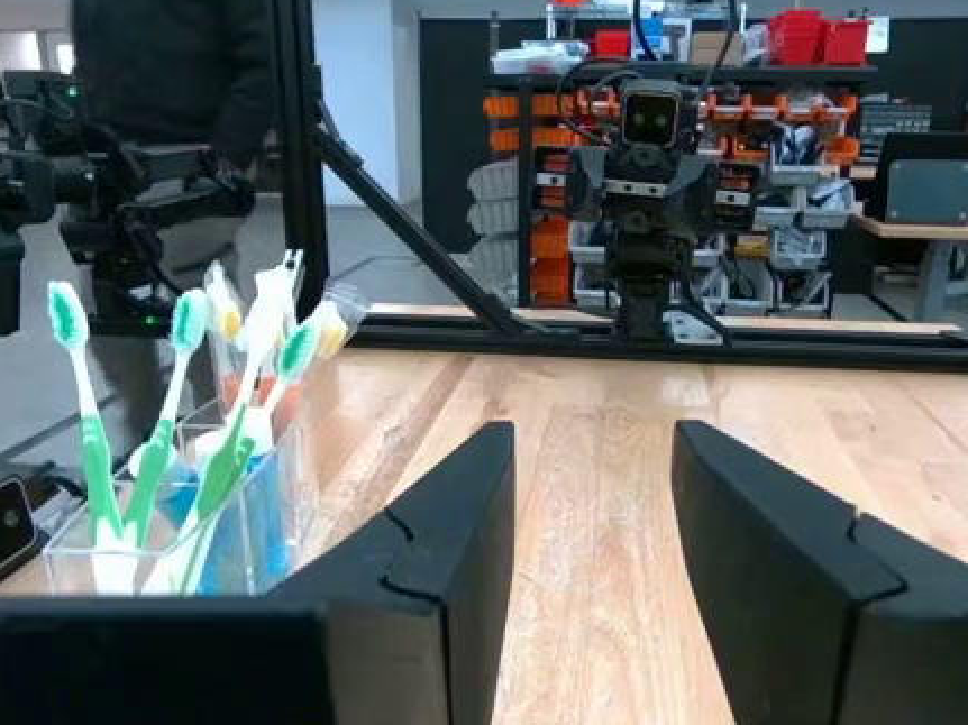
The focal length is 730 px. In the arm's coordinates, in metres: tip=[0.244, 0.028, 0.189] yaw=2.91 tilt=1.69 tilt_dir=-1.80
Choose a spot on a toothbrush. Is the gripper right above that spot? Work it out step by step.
Toothbrush: at (66, 310)
Spot straight below the gripper: below the image
Gap right in the image ~ -0.224 m
Gap up in the image ~ 0.227 m
Image right, in the arm's axes = (cos(yaw), sin(yaw)) = (cos(2.91), sin(2.91)) = (-0.973, 0.230)
Image up, in the arm's axes = (-sin(yaw), cos(yaw)) = (-0.230, -0.973)
Move = gap right * image right + gap up * image up = -0.224 * (-0.973, 0.230) + 0.227 * (-0.230, -0.973) = (0.166, -0.272) m
Goal = tip + move = (0.244, 0.028) + (0.166, -0.272) = (0.410, -0.244) m
Distance to move = sqrt(0.166**2 + (-0.272)**2) = 0.319 m
Lined up (within 0.02 m)? 0.319 >= 0.02, so no
